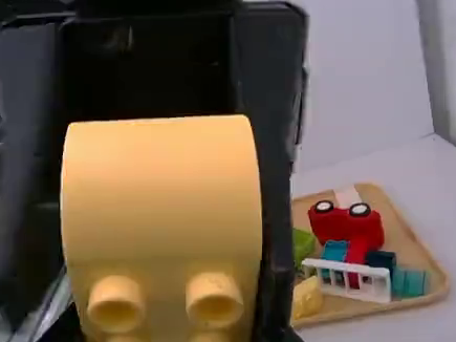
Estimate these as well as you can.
* **end-effector offset to the yellow plastic block seen at (161,193):** left by 0.2 cm, up by 4.1 cm, back by 1.4 cm
